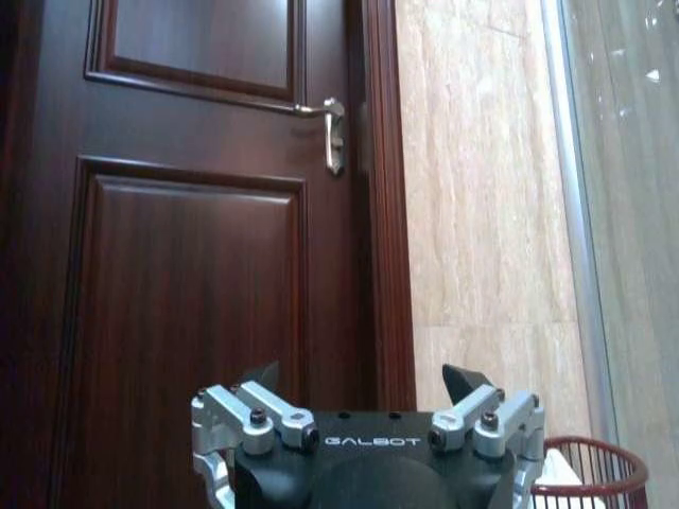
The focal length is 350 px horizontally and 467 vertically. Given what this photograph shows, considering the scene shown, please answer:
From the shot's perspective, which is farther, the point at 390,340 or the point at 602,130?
the point at 602,130

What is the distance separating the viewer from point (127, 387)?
600 mm

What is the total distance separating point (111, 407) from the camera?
0.588 meters

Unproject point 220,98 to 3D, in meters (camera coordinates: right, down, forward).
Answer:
(-0.270, -0.254, 0.730)

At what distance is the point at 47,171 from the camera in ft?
1.976

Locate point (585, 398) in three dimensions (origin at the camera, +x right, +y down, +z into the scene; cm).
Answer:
(55.4, 24.6, 80.8)

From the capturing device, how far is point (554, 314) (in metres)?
0.818

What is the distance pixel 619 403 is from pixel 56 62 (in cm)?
126.8

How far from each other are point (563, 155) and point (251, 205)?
31.03 inches

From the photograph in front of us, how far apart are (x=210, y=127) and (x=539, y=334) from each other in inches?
31.58

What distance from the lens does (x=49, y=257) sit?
0.585m

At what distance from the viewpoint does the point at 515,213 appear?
2.716 ft

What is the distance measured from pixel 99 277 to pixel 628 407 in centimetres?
109.5

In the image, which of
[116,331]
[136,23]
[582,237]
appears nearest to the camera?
[116,331]

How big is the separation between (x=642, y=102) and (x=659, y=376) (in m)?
0.449

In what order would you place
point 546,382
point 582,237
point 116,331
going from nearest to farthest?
point 116,331 → point 546,382 → point 582,237

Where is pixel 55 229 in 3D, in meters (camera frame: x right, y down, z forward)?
(-0.507, -0.037, 0.594)

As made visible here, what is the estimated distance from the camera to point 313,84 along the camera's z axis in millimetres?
811

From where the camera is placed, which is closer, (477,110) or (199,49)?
(199,49)

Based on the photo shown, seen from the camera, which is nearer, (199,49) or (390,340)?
(390,340)

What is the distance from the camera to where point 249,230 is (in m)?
0.711

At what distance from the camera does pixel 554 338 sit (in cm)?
80.7

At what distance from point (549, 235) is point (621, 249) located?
0.147 m
